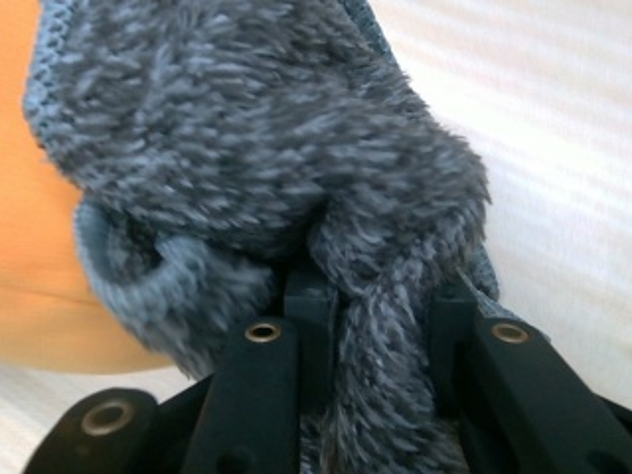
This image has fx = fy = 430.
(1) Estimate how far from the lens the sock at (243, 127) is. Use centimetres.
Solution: 7.5 centimetres.
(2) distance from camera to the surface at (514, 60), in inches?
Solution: 6.4 inches.
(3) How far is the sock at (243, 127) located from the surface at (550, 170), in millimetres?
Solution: 121 millimetres.
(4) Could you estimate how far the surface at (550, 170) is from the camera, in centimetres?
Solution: 15.0 centimetres.
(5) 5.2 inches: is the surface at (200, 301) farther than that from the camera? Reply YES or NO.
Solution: NO.
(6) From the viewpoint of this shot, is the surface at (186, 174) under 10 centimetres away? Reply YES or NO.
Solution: YES.
